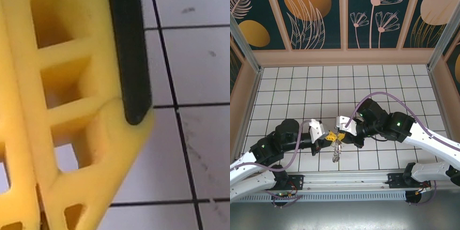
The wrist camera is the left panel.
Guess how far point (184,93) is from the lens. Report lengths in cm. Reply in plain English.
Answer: Point (184,93) appears at a camera distance of 44.9 cm.
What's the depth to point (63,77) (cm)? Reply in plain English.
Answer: In this image, the depth of point (63,77) is roughly 8.5 cm.
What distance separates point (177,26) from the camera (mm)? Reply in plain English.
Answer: Point (177,26) has a depth from the camera of 494 mm.
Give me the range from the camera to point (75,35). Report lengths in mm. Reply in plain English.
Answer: The range from the camera to point (75,35) is 87 mm.
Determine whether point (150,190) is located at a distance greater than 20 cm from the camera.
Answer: Yes
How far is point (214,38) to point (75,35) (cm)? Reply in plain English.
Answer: The estimated distance from point (75,35) to point (214,38) is 42.5 cm.
